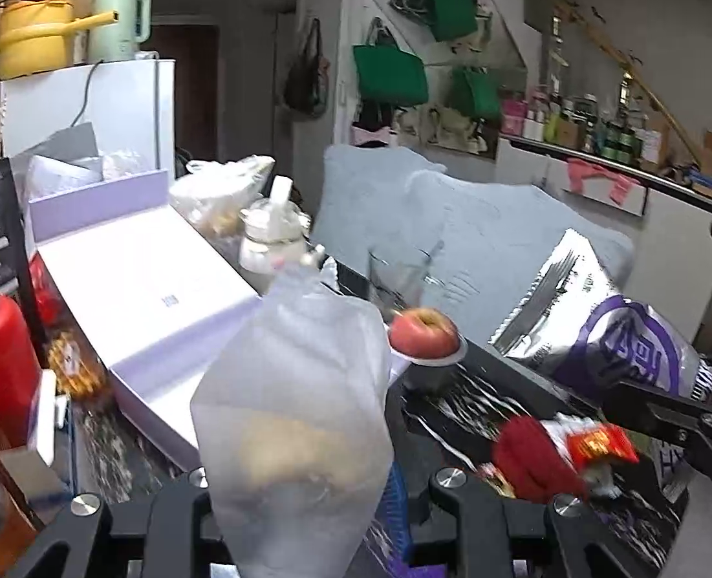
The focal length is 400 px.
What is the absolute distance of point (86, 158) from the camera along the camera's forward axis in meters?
0.52

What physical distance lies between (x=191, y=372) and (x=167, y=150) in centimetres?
83.2

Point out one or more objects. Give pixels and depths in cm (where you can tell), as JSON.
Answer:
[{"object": "red snack packet", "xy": [593, 441], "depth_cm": 29.0}, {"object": "frosted clear bag", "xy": [296, 425]}, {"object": "black marble table", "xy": [461, 412], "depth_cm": 42.0}, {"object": "open lilac box", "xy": [157, 313], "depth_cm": 40.5}]

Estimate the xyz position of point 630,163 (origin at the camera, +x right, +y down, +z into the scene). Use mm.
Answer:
(1148, -518, 1299)

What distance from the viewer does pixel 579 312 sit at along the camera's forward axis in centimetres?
14.3

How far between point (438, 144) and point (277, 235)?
2254mm

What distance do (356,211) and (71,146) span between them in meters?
0.74

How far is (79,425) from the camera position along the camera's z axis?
0.27 m

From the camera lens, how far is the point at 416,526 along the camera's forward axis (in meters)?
0.07

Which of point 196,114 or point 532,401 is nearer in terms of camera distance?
point 532,401

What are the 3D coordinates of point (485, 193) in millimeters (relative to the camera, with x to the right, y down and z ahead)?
(244, -177, 699)

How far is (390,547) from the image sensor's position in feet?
0.87

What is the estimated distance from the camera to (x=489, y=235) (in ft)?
2.19

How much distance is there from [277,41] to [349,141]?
4.974 ft

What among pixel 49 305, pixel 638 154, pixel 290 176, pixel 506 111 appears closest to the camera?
pixel 49 305

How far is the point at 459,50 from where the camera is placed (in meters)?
2.31

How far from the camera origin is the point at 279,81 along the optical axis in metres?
2.86

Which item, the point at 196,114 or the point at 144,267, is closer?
the point at 144,267
